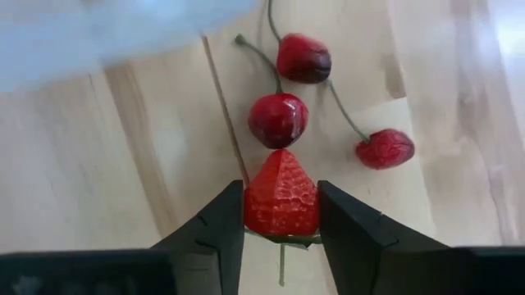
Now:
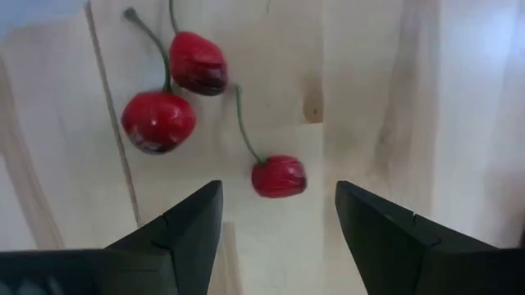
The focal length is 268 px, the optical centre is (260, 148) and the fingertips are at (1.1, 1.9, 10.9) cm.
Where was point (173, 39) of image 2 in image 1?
[279, 43]
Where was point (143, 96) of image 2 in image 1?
[264, 99]
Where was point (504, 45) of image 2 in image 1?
out of view
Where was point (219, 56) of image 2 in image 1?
[321, 45]
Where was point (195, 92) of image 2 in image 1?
[305, 82]
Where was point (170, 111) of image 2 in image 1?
[288, 107]
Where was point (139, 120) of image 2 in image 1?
[264, 120]
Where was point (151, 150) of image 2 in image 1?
[277, 144]
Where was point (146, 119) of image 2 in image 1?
[269, 118]
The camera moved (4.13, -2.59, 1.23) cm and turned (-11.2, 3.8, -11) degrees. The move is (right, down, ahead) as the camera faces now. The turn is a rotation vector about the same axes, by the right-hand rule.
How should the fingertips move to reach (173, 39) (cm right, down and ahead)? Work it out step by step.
In image 1: (279, 43)
Lens distortion: small
With the camera's turn undone = (279, 43) rotated by (11.2, -3.8, 11) degrees = (289, -18)
Disparity in x = 289 − 173 = 116 px
Pixels from centre = 289 − 260 = 29 px
Depth = (focal length × move right − pixels from centre × move ahead) / disparity = (268 × 4.13 − 29 × 1.23) / 116 = (1106.84 − 35.67) / 116 = 1071.17 / 116 = 9.2 cm
Right of the camera = (x − centre x) × depth / focal length = (173 − 260) × 9.2 / 268 = -3.0 cm
Down from the camera = (y − centre y) × depth / focal length = (39 − 148) × 9.2 / 268 = -3.7 cm
Offset = (right, down, depth) − fingertips = (-3.0, -3.7, 9.2) − (1.1, 1.9, 10.9) = (-4.1, -5.6, -1.7) cm
Is that point where the fingertips would close? no
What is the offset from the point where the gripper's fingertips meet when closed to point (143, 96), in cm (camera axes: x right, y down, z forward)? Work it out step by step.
In image 1: (264, 99)
Lens distortion: small
With the camera's turn undone = (264, 99) rotated by (11.2, -3.8, 11) degrees = (261, 42)
Disparity in x = 261 − 143 = 118 px
Pixels from centre = 261 − 260 = 1 px
Depth = (focal length × move right − pixels from centre × move ahead) / disparity = (268 × 4.13 − 1 × 1.23) / 118 = (1106.84 − 1.23) / 118 = 1105.61 / 118 = 9.4 cm
Right of the camera = (x − centre x) × depth / focal length = (143 − 260) × 9.4 / 268 = -4.1 cm
Down from the camera = (y − centre y) × depth / focal length = (96 − 148) × 9.4 / 268 = -1.8 cm
Offset = (right, down, depth) − fingertips = (-4.1, -1.8, 9.4) − (1.1, 1.9, 10.9) = (-5.2, -3.7, -1.5) cm
Is that point where the fingertips would close? no
